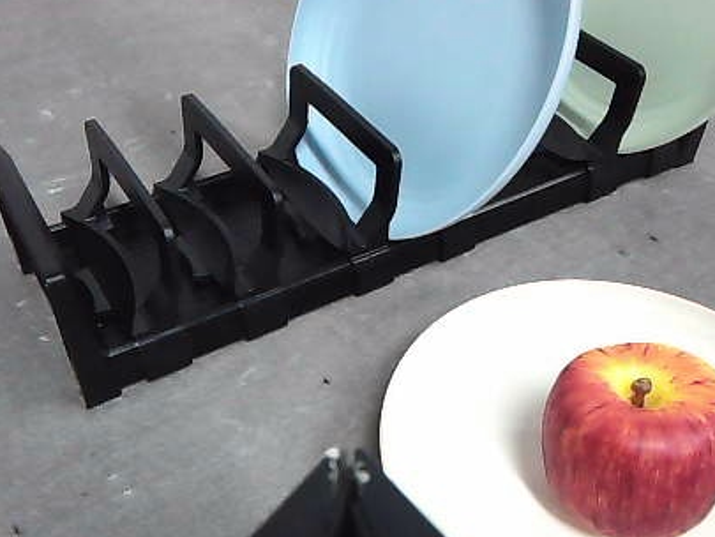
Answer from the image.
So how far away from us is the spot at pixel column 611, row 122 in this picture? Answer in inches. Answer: About 18.9 inches
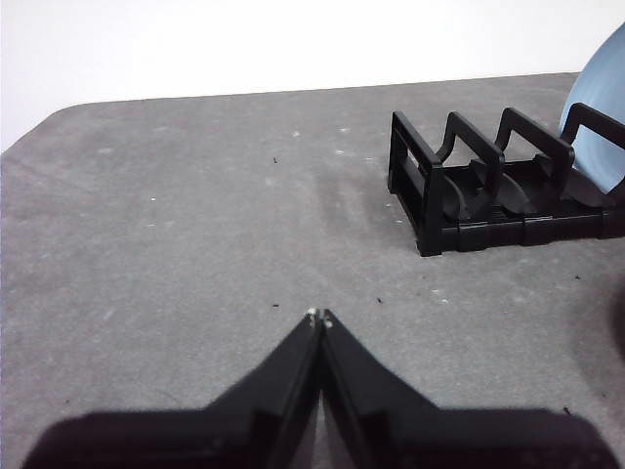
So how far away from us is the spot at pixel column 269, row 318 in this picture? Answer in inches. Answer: About 11.8 inches
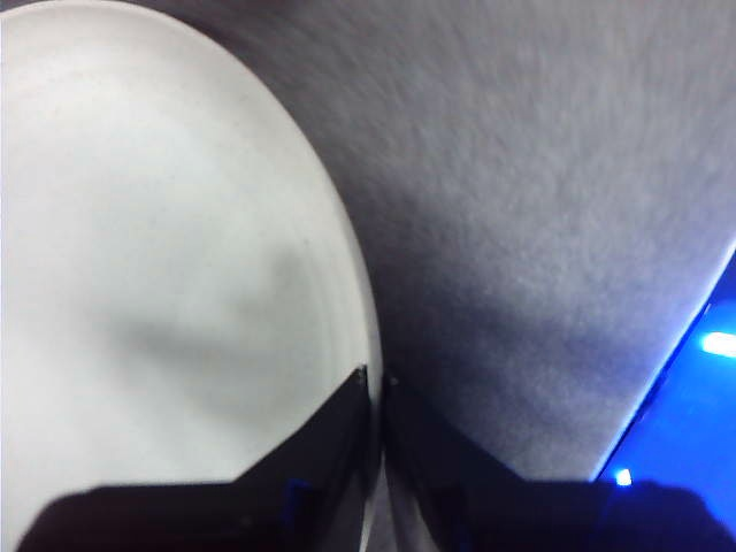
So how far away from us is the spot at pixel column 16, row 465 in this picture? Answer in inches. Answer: About 7.3 inches
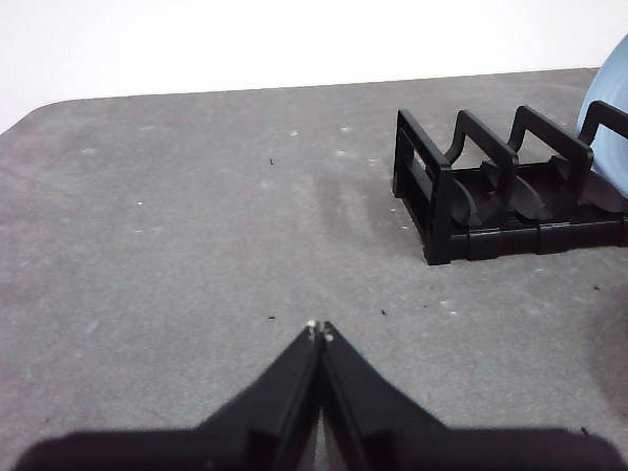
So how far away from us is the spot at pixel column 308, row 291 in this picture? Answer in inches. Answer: About 12.9 inches
